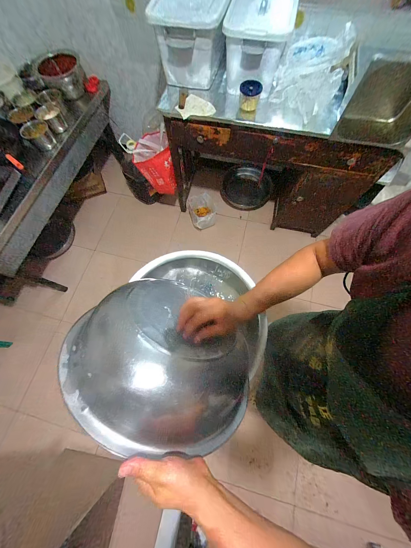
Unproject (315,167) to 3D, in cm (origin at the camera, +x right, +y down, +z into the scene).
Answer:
(59.6, -57.9, 103.8)

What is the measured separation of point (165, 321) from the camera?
38.3 centimetres

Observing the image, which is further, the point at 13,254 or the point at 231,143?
the point at 13,254

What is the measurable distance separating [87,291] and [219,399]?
159.8 cm

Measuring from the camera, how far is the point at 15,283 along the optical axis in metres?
1.304

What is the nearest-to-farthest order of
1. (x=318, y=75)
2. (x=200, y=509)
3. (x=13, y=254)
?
(x=200, y=509) < (x=318, y=75) < (x=13, y=254)

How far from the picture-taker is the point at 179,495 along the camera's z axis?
257mm

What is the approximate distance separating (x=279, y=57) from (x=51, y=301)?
6.574 feet

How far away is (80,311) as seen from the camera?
1.578 meters

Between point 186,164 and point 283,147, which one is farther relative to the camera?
point 186,164

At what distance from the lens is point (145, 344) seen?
0.334 metres

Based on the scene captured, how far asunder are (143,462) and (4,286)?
161.4 cm

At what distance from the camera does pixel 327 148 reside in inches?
36.89

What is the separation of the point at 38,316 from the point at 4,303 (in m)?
0.209

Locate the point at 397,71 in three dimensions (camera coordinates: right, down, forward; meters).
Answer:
(0.739, -0.781, 0.735)

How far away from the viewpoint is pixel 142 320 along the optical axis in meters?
0.368

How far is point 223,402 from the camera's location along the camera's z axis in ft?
1.237

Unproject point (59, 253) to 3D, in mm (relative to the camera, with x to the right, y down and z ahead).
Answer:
(-1128, -162, 1473)

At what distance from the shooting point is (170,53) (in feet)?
3.050

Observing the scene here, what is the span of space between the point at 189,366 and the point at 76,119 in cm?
198.8

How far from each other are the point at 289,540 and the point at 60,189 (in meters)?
1.840

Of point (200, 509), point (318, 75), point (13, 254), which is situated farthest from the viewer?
point (13, 254)

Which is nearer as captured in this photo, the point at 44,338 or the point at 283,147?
the point at 283,147
